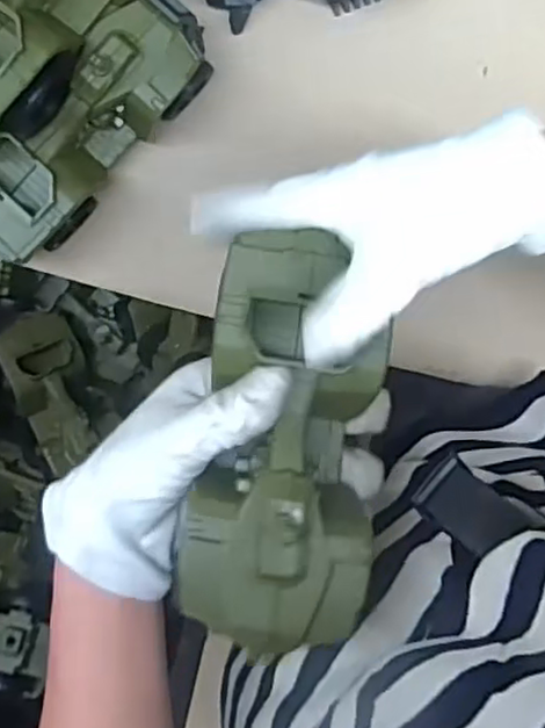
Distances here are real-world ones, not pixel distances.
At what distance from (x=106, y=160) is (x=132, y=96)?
57mm

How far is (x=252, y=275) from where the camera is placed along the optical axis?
346mm

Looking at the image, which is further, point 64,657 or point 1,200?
point 1,200

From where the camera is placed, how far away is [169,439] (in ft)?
1.148

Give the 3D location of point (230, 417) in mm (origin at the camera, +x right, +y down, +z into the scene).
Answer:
(-19, 22, 341)

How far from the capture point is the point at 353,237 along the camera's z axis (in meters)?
0.325

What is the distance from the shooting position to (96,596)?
1.239ft

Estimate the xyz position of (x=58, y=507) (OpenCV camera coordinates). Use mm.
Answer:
(-102, 67, 375)

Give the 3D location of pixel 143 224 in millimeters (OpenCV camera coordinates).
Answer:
(-88, -94, 507)

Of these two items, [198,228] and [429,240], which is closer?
[429,240]

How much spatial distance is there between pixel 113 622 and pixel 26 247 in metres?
0.209

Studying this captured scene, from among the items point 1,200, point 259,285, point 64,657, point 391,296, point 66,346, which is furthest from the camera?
point 66,346

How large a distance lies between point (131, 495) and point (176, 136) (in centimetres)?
25.3

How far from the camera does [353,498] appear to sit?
375 millimetres

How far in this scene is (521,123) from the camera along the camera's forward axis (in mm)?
299

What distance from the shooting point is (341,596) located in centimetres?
34.0

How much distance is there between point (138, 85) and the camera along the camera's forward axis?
0.421 metres

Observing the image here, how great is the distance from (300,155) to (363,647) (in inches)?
11.61

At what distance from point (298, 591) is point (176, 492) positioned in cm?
6.8

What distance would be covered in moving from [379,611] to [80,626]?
0.140 metres

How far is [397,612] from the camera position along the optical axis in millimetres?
384

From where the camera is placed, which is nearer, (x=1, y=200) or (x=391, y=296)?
(x=391, y=296)

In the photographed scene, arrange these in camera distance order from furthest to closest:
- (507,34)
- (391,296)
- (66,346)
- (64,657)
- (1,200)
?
(66,346)
(507,34)
(1,200)
(64,657)
(391,296)
